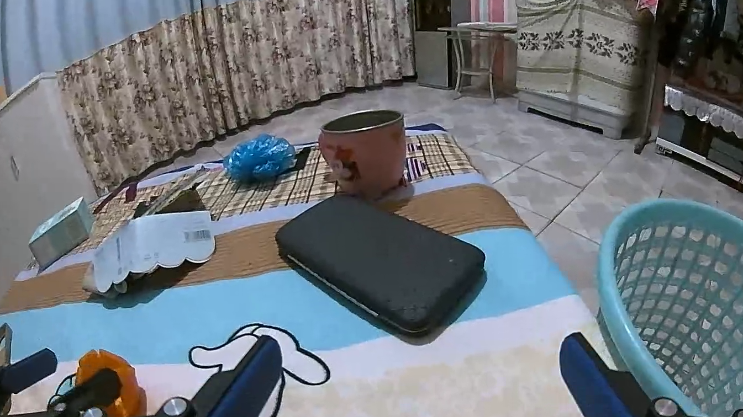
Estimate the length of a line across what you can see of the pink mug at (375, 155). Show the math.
Physical size: about 7.5 cm
Endpoints: (325, 161), (406, 152)
Apparent size = sqrt((406 - 325)^2 + (161 - 152)^2) = 81 px
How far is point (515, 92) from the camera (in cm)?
234.2
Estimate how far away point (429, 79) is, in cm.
271.9
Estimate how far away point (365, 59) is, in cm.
253.3
